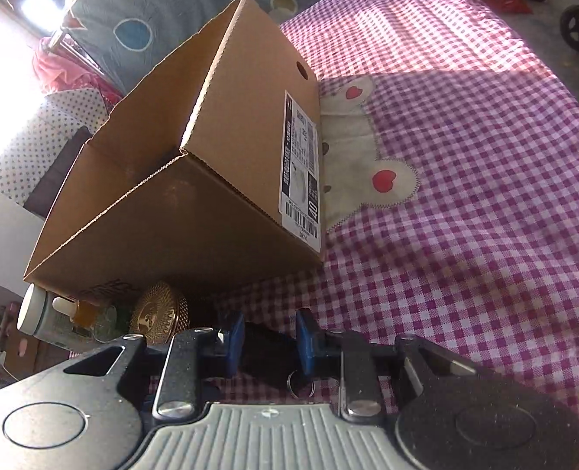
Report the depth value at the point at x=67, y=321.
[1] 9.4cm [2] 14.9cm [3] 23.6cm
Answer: [3] 23.6cm
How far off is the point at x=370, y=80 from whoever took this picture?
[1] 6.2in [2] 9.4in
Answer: [2] 9.4in
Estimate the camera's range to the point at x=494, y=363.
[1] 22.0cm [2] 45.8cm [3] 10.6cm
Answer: [3] 10.6cm
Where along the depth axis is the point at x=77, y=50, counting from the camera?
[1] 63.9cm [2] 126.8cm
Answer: [2] 126.8cm
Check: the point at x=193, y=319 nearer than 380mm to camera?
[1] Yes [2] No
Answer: [1] Yes
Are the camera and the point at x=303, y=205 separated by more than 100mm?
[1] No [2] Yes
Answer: [2] Yes
